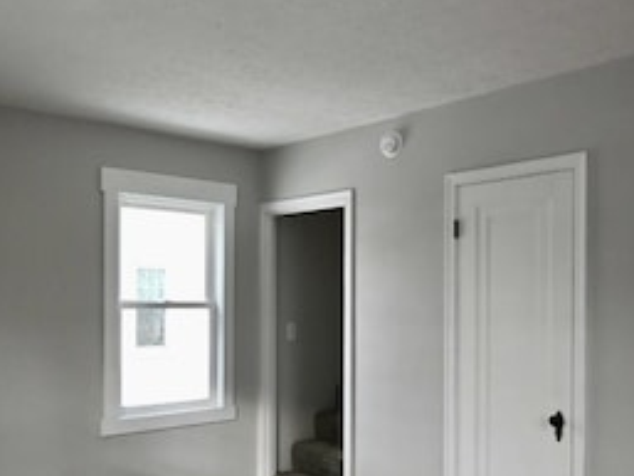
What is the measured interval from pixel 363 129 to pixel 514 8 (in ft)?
5.50

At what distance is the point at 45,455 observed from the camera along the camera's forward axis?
3.79m

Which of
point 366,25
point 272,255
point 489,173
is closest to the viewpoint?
point 366,25

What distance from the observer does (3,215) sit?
3751mm

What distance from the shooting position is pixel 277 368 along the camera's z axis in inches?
195

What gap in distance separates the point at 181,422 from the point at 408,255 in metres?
1.77

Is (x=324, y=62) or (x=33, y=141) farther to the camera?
(x=33, y=141)

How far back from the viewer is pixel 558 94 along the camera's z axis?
11.5 feet

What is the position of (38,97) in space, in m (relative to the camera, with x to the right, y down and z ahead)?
(-1.43, -0.71, 3.67)

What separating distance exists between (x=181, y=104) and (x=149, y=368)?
1662 mm

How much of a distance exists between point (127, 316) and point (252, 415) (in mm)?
1154

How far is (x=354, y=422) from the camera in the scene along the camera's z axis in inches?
168

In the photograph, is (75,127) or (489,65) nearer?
(489,65)

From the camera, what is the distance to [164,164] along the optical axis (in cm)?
450

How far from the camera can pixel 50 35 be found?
2.87 meters

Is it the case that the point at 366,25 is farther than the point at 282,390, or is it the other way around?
the point at 282,390

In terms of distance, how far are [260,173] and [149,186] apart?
90 cm

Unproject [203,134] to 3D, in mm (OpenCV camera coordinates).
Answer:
(-722, -627, 4530)

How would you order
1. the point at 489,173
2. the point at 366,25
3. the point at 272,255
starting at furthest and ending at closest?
the point at 272,255
the point at 489,173
the point at 366,25

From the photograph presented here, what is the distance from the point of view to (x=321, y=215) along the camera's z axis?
5.63 metres

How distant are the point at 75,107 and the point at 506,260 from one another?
7.81 ft

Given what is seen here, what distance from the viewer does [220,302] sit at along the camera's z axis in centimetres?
472

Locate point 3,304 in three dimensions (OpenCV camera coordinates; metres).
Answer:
(-1.68, 0.36, 3.70)
